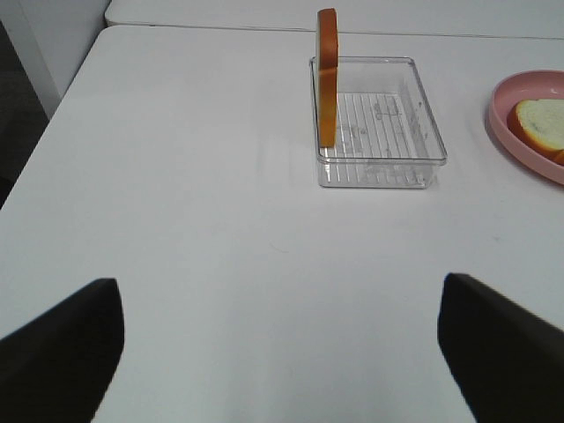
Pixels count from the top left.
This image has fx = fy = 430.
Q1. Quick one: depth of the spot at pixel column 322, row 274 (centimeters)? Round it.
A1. 41 cm.

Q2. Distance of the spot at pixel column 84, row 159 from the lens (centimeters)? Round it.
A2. 50 cm.

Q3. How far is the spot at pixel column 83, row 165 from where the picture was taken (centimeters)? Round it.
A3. 49 cm.

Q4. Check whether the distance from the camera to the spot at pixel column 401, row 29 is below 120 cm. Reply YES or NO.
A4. YES.

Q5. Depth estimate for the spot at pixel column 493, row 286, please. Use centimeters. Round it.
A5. 40 cm.

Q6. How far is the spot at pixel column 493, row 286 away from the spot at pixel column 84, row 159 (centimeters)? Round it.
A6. 45 cm.

